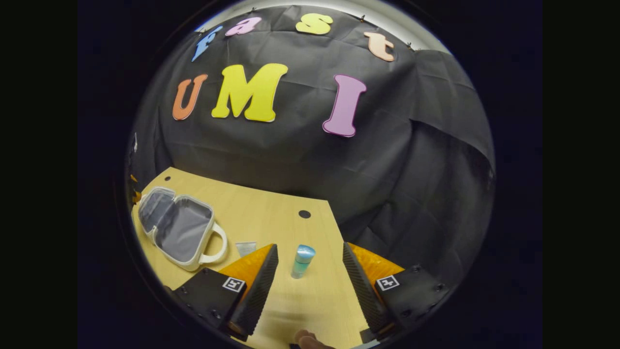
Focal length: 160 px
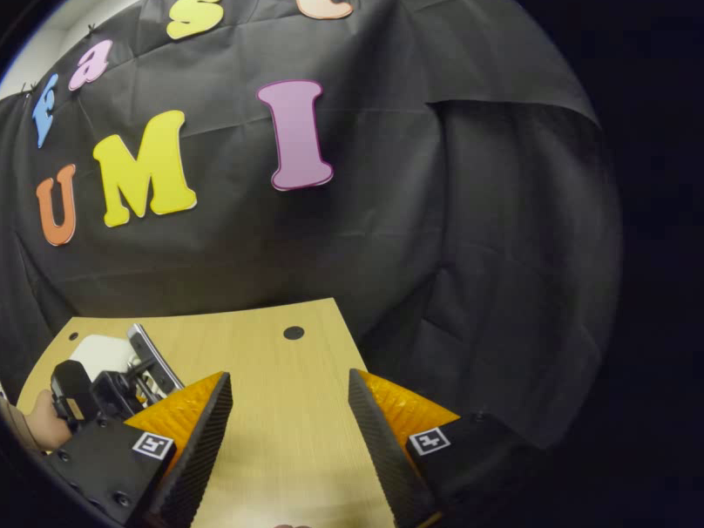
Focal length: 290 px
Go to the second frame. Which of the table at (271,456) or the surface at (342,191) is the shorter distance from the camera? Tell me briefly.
The table at (271,456).
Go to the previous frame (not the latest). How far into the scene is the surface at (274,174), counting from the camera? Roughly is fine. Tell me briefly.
I'd estimate 28 in.
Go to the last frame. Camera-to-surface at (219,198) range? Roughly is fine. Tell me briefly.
Around 24 in.
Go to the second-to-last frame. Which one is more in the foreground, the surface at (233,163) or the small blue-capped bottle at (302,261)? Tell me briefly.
Should be the small blue-capped bottle at (302,261).
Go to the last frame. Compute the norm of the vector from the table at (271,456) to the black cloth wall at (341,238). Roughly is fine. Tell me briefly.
About 25 in.
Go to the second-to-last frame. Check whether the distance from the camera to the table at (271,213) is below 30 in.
yep
